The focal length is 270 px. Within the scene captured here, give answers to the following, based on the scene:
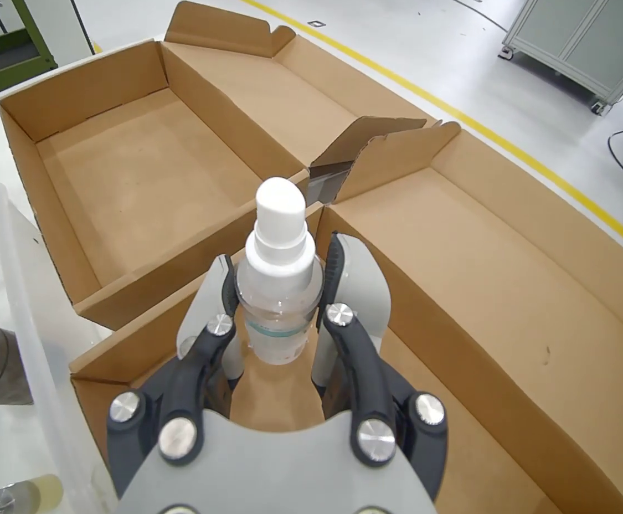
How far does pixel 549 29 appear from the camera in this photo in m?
1.600

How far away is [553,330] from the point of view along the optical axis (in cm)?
21.6

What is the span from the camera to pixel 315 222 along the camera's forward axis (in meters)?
0.229

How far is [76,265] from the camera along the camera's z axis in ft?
0.667

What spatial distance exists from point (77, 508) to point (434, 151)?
408 millimetres

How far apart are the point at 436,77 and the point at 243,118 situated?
189.6 cm

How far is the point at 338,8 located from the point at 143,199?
269.0 centimetres

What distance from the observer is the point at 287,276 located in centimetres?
9.4

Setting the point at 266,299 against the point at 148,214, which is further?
the point at 148,214

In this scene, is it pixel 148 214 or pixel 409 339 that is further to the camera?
pixel 148 214

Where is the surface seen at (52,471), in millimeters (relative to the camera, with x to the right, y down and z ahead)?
(-194, 162, 165)

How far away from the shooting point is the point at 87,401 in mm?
139

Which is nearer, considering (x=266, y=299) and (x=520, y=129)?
(x=266, y=299)

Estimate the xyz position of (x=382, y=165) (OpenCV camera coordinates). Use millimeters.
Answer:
(62, -81, 241)

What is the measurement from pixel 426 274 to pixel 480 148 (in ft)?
0.730

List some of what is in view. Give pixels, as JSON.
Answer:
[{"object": "small clear spray bottle", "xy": [279, 284]}]

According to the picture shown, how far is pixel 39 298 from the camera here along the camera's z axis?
145mm

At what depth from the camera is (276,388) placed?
210mm
